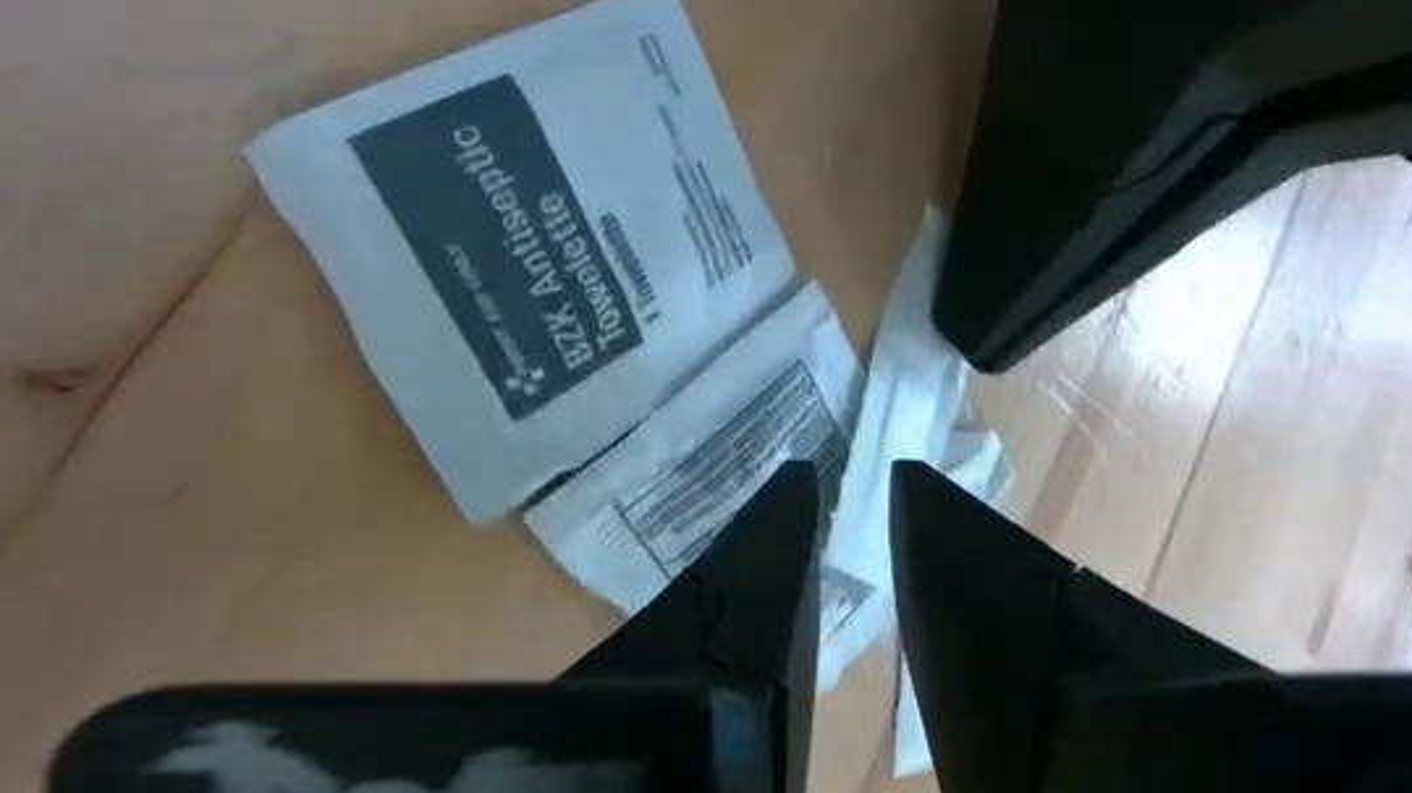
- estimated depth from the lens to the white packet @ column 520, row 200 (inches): 4.0
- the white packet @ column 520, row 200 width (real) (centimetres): 5.4
